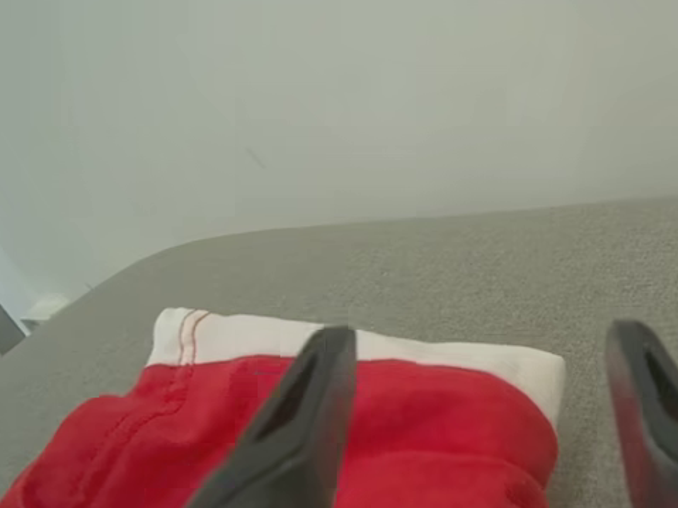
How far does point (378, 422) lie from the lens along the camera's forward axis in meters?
0.184

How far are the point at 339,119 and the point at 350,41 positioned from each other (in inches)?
2.80

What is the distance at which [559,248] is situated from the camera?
29.5cm

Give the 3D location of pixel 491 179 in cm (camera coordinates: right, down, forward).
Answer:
(12.2, -6.1, 55.0)

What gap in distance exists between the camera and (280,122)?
0.645 m

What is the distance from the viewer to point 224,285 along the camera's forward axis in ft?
1.240

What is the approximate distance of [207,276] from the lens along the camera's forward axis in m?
0.397

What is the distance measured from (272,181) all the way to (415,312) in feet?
1.387

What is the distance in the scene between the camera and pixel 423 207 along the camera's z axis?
1.985 ft

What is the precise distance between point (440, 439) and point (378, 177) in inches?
17.99

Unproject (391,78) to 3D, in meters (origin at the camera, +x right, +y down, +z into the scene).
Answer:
(0.042, -0.138, 0.553)

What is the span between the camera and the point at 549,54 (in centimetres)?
46.8

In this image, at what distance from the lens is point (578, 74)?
464mm

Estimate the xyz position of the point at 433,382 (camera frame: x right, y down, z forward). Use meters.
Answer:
(0.025, 0.034, 0.182)

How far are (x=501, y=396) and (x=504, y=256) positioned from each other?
137 millimetres

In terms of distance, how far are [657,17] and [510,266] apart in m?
0.236

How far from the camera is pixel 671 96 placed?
0.434 m
